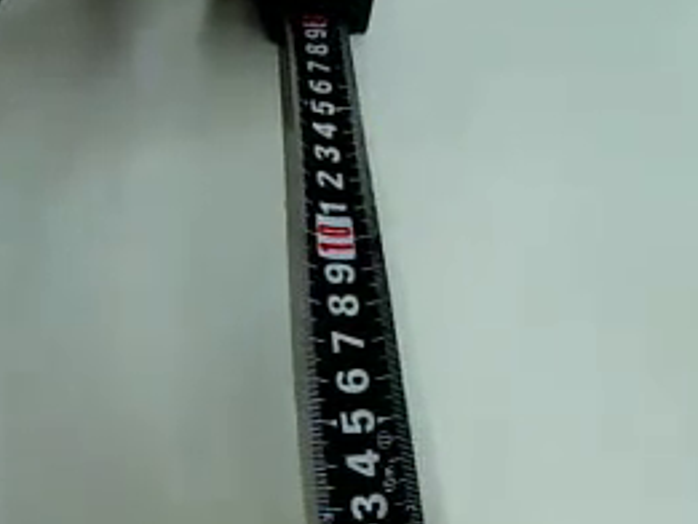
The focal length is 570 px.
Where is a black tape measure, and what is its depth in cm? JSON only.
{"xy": [357, 431], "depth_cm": 12.3}
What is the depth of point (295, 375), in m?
0.145
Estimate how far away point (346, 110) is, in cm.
16.5
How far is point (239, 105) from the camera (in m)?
0.176
